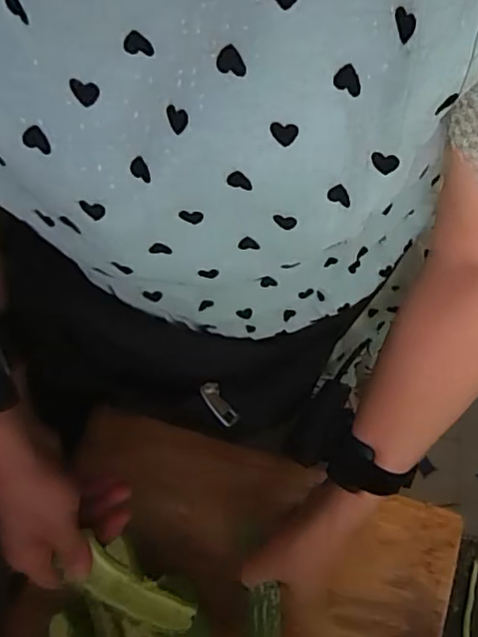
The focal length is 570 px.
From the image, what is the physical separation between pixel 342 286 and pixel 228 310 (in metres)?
0.08

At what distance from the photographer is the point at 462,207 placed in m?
0.29

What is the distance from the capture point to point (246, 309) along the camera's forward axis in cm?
37.2

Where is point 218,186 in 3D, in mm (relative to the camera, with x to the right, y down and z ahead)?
(-7, -54, 231)

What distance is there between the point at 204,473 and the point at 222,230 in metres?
0.36

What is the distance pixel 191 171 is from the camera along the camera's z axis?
8.90 inches

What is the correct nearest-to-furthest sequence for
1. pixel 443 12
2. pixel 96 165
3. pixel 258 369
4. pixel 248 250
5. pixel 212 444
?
1. pixel 443 12
2. pixel 96 165
3. pixel 248 250
4. pixel 258 369
5. pixel 212 444

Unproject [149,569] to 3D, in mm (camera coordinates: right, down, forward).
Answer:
(-76, 222, 535)

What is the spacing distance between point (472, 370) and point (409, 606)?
0.946 ft

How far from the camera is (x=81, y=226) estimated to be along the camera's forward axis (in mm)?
264

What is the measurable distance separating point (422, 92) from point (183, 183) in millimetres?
101

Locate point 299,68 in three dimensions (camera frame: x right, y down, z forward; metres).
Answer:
(0.021, -0.085, 0.189)

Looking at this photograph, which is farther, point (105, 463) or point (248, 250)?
point (105, 463)

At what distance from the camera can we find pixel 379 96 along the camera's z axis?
18.6 centimetres

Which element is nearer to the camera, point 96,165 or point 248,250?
point 96,165

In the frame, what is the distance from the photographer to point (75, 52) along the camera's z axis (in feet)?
0.70

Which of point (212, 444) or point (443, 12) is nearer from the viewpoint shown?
point (443, 12)

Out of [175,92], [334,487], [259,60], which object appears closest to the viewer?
[259,60]

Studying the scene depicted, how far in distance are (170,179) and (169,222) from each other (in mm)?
25

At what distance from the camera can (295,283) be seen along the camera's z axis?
361 mm

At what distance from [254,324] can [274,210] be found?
158 mm

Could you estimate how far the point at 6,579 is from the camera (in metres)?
0.57

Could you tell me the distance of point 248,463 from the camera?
22.37 inches
